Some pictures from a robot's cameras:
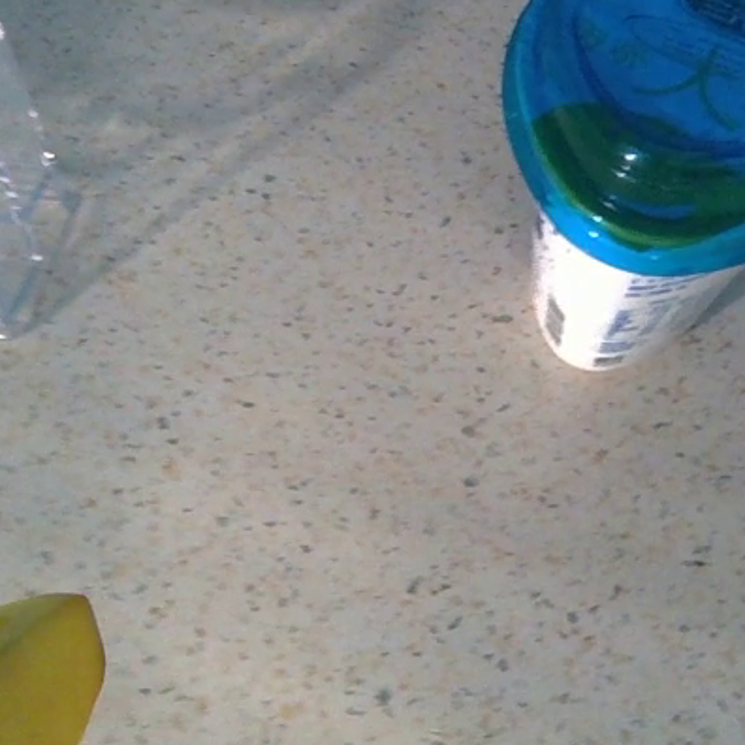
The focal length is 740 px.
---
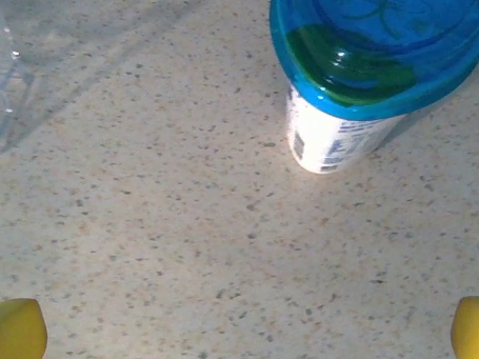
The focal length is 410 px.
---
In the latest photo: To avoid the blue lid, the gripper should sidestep left.
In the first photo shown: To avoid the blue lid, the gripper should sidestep left.
